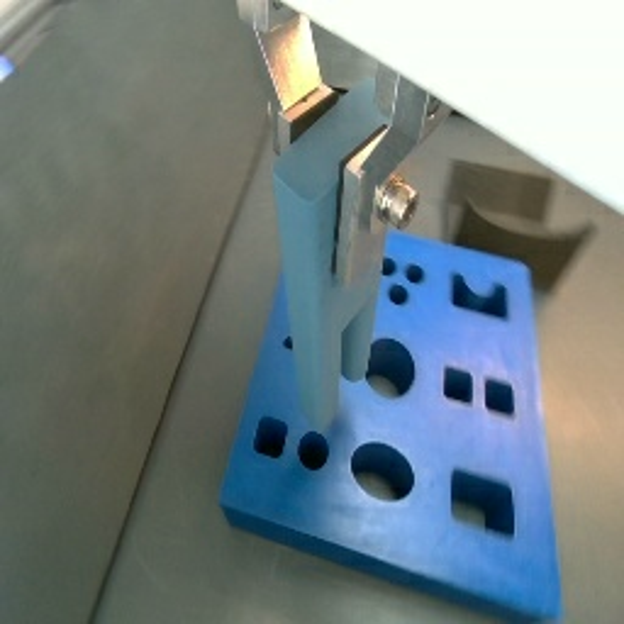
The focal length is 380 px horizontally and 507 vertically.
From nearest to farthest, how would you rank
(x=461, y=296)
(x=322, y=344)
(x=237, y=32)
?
(x=322, y=344)
(x=461, y=296)
(x=237, y=32)

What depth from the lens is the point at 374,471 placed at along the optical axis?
31.5cm

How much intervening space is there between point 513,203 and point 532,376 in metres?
0.203

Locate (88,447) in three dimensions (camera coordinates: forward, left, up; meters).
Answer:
(0.288, 0.164, -0.076)

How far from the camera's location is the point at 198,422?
0.343 metres

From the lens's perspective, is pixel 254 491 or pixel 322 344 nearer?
pixel 322 344

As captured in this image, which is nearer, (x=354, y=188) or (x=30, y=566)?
(x=354, y=188)

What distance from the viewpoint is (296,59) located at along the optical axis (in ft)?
0.395

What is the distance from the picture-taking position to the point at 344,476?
0.898 feet

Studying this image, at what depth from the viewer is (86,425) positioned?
290mm

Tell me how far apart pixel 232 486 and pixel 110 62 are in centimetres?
31.8

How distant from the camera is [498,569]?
0.810 feet

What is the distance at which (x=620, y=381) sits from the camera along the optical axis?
1.194 feet

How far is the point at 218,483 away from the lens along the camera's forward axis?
0.319 m

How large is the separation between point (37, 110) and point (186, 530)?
280 millimetres

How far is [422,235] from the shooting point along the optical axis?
44.6 centimetres

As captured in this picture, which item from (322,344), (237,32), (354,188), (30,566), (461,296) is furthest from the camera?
(237,32)

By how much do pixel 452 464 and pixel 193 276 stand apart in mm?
272

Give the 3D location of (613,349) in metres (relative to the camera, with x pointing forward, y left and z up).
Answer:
(0.380, -0.310, -0.026)

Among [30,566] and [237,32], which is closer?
[30,566]

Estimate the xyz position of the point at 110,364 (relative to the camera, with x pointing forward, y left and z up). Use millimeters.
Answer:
(312, 159, -31)

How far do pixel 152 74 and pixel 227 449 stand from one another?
298mm

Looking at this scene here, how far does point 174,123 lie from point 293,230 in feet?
1.083
